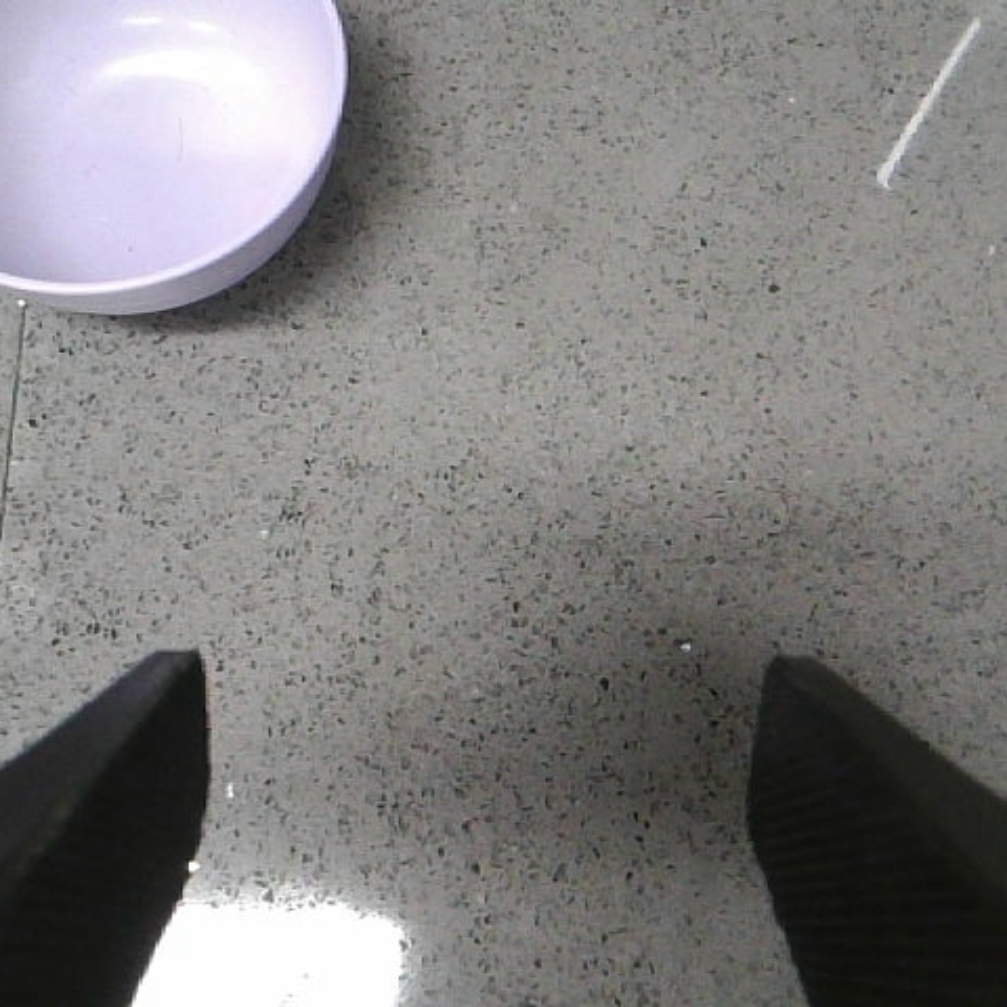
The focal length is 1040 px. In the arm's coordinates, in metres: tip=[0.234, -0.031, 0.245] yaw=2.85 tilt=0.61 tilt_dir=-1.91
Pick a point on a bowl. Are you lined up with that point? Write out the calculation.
Bowl: pixel (116, 156)
Where the gripper would land, going straight down: (449, 728)
Gap right in the image ≈ -0.111 m
Gap up in the image ≈ 0.175 m
Image right, in the arm's axes = (cos(yaw), sin(yaw)) = (cos(2.85), sin(2.85)) = (-0.958, 0.287)
Image up, in the arm's axes = (-sin(yaw), cos(yaw)) = (-0.287, -0.958)
Move = gap right × image right + gap up × image up = -0.111 × (-0.958, 0.287) + 0.175 × (-0.287, -0.958) = (0.056, -0.200) m
New position = tip + move = (0.234, -0.031) + (0.056, -0.200) = (0.290, -0.231) m
Distance to move = √(0.056² + (-0.200)²) = 0.208 m
Lined up (within 0.02 m)? 0.208 ≥ 0.02, so no
